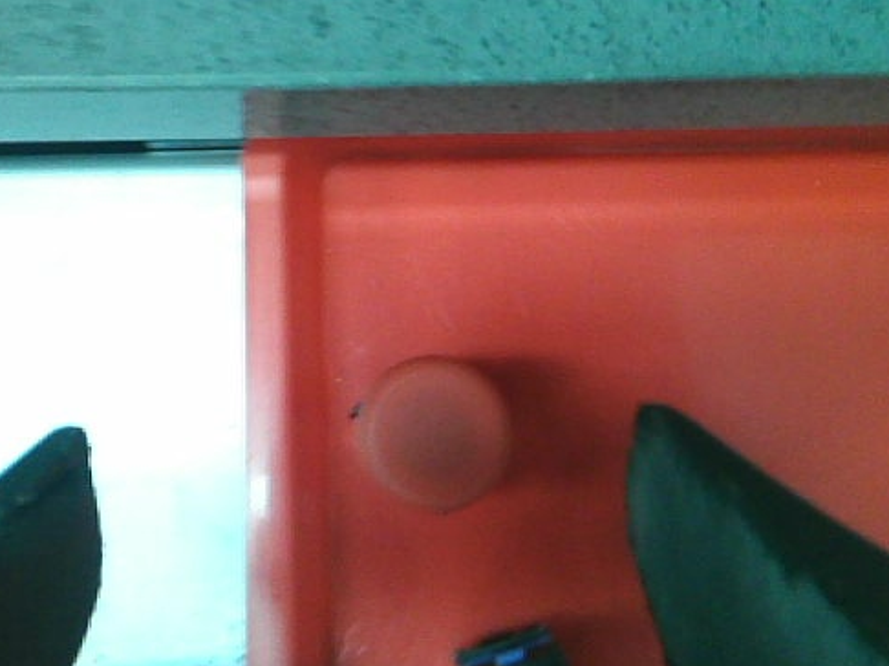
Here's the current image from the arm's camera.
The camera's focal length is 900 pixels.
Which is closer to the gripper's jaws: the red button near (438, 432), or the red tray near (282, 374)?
red button
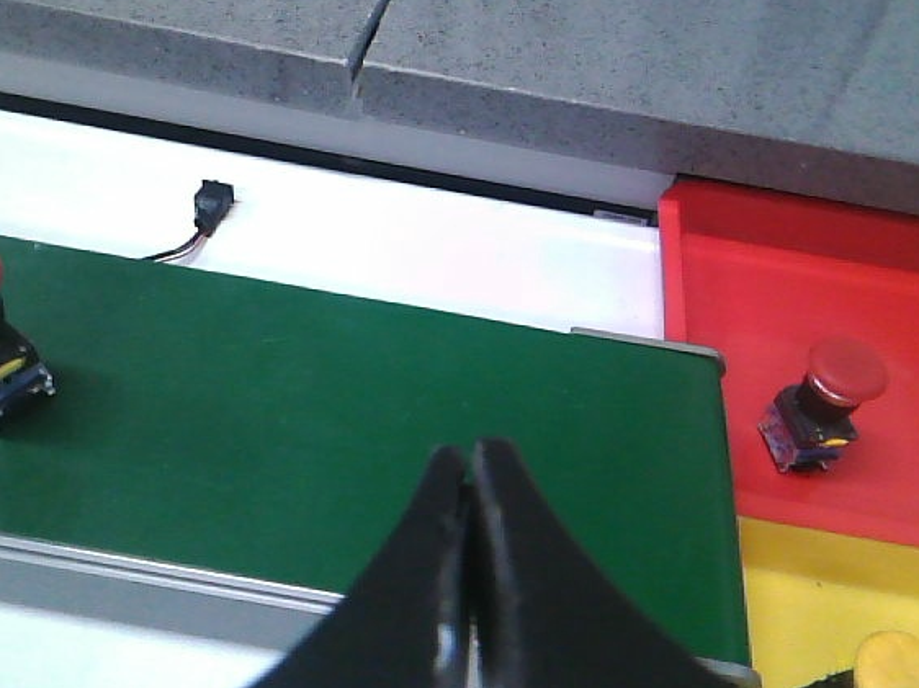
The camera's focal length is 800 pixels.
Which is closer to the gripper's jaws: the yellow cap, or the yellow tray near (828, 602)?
yellow cap
